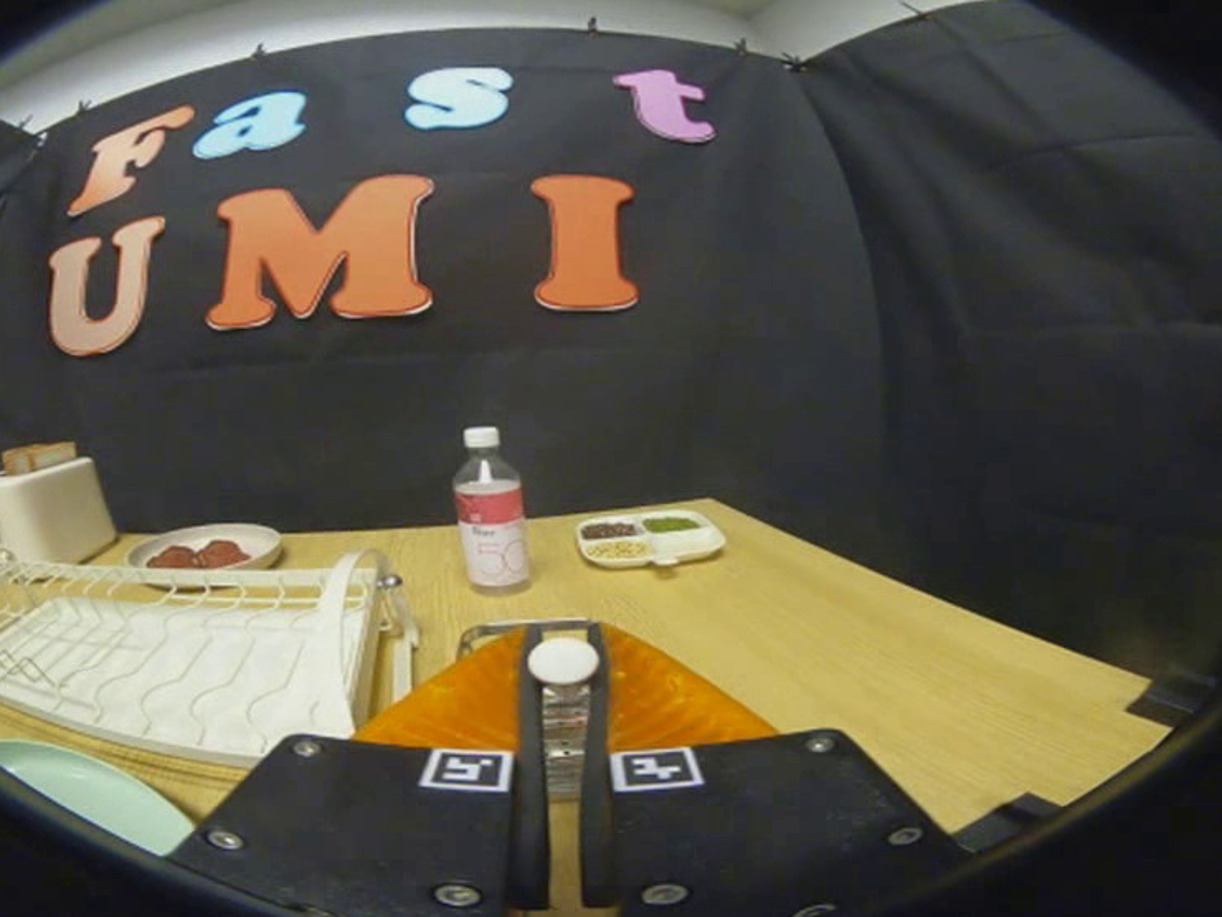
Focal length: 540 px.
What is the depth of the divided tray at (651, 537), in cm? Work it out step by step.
Physical span ≈ 16.5 cm
Edge pixels: (575, 541), (724, 536)
Span in pixels = √((724 - 575)² + (541 - 536)²) = 149 px
Distance from the camera = focal length · physical span / span in pixels = 540 · 16.5 / 149 = 59.8 cm
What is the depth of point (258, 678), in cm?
30.2
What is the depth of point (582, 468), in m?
0.787
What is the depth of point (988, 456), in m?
0.660
